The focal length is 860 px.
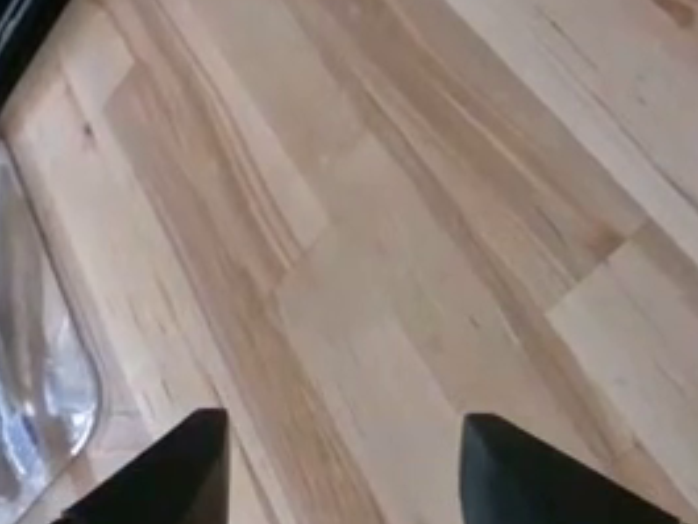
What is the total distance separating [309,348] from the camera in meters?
0.339

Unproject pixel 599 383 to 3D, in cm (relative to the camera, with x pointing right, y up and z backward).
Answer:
(7.6, -3.7, -26.4)

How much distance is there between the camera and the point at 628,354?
0.854ft

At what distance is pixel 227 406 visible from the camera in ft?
1.182

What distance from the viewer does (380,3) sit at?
35.1 centimetres

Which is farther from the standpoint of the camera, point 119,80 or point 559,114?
point 119,80

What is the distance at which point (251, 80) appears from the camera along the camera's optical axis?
391 millimetres

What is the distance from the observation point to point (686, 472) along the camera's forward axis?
0.799 feet

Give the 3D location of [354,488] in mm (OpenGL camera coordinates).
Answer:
(2, -84, -312)

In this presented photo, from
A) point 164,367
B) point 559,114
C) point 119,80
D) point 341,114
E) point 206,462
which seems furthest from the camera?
point 119,80

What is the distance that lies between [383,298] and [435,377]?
0.038 metres

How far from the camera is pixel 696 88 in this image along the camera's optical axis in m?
0.265

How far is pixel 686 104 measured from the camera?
0.872ft

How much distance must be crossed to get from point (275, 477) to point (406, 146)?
14.0cm

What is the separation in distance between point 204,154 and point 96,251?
89 mm

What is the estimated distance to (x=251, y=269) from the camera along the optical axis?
367 mm

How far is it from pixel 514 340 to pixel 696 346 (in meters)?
0.057

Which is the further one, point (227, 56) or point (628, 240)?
point (227, 56)

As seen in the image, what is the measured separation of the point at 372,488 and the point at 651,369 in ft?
0.354

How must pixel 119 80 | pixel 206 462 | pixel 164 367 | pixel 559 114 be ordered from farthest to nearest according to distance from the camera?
pixel 119 80, pixel 164 367, pixel 559 114, pixel 206 462

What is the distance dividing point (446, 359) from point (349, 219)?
0.239 ft

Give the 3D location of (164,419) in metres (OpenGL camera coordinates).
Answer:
(-0.085, -0.073, -0.385)

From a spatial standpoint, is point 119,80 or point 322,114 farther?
point 119,80
